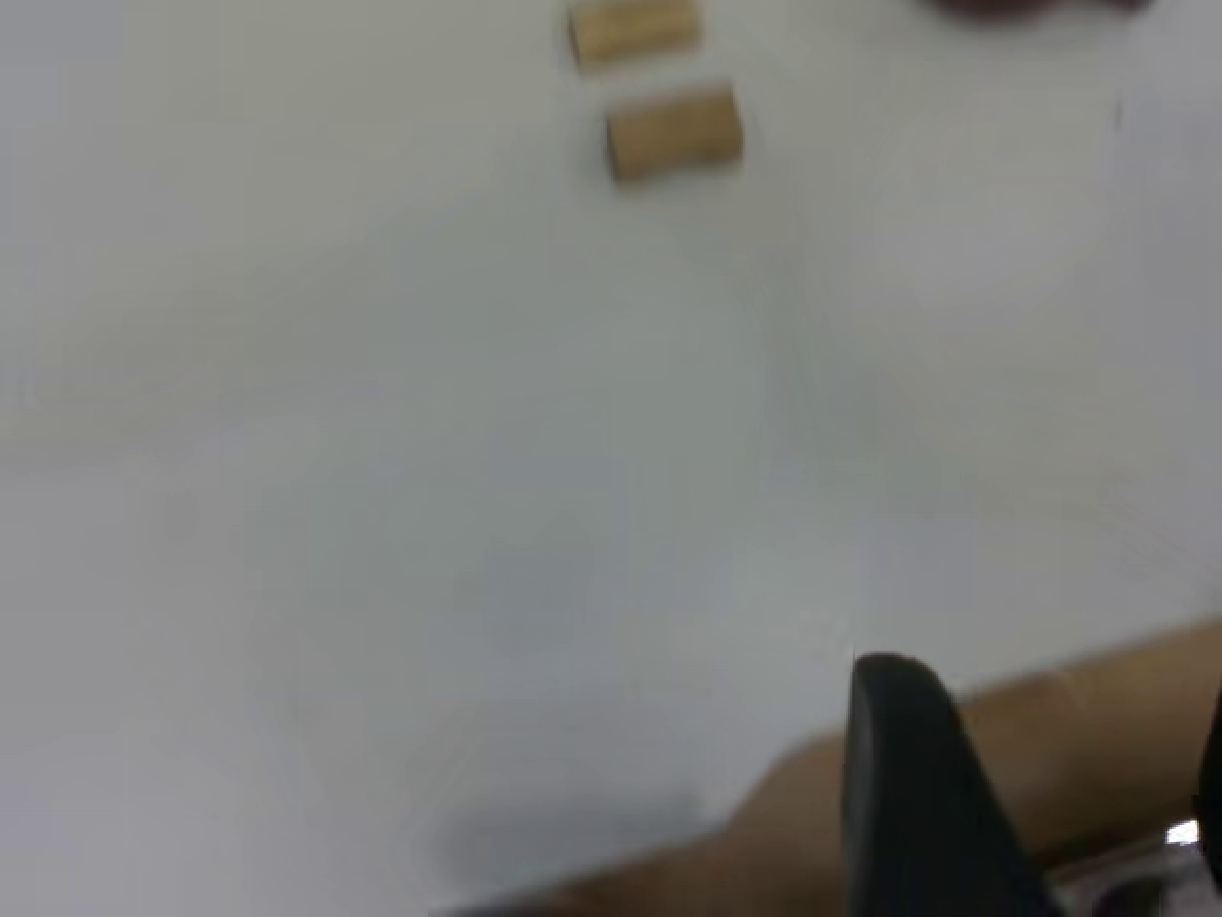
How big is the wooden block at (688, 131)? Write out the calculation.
True span ≈ 6.2 cm
Edge pixels: (610, 147), (740, 122)
Apparent span = √((740 − 610)² + (147 − 122)²) = 132 px
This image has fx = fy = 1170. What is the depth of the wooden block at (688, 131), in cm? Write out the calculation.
Depth = focal length × true span ÷ apparent span = 1170 × 6.2 ÷ 132 = 55.0 cm
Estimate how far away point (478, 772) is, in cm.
50.0
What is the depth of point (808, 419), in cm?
53.8
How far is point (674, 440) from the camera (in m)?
0.54
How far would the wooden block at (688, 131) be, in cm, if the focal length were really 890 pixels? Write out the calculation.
Depth = focal length × true span ÷ apparent span = 890 × 6.2 ÷ 132 = 41.8 cm
